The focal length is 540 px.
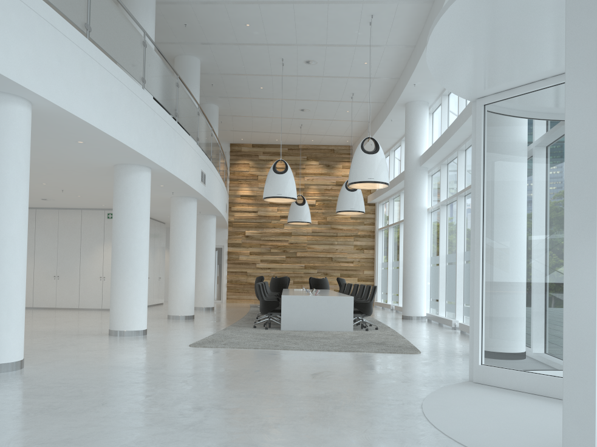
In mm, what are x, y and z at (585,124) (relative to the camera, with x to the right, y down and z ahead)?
(1552, -537, 2955)

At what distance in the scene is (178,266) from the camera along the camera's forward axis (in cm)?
1346

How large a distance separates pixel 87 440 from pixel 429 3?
10.5 m

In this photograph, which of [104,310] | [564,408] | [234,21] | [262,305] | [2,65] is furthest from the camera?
[104,310]

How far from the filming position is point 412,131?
605 inches

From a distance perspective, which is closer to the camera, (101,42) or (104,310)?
(101,42)

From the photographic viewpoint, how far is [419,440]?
3.63 m

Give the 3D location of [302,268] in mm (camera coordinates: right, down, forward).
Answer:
(152, 1906, 22403)

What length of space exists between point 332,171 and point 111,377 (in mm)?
17850

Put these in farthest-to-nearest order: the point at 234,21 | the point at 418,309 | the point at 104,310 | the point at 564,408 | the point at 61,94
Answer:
the point at 104,310
the point at 418,309
the point at 234,21
the point at 61,94
the point at 564,408

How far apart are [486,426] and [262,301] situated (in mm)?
7554

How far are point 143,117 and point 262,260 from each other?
1378 centimetres

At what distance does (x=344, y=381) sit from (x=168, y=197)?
9.34m

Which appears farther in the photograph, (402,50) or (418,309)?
(418,309)

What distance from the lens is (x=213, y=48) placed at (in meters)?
13.6

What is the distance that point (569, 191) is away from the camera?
2.98 metres

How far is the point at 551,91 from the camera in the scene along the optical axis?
540cm

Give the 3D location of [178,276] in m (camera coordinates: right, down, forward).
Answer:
(-3.01, 1.33, 13.44)

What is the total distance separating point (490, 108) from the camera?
5.95 m

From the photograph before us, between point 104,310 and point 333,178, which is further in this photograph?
point 333,178

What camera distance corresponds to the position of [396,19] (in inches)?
469

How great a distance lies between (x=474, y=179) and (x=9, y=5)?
17.1ft

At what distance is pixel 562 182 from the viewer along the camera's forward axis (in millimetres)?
5215
